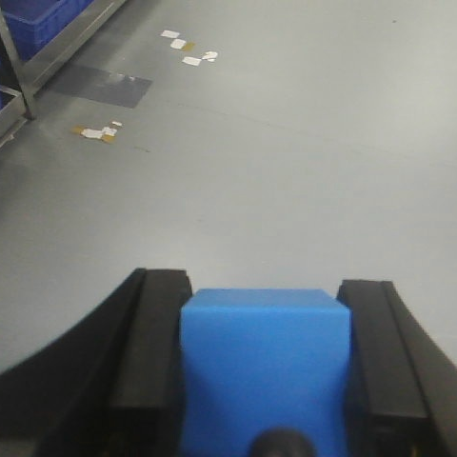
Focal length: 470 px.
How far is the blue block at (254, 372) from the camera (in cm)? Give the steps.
Physical size ≈ 3.3 cm
Edge pixels: (184, 372), (347, 372)
Size in pixels = 347 - 184 = 163 px
Depth = focal length · physical size / size in pixels = 470 · 3.3 / 163 = 9.5 cm
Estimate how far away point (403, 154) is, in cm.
146.1
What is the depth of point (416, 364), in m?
0.085
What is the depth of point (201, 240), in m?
1.268
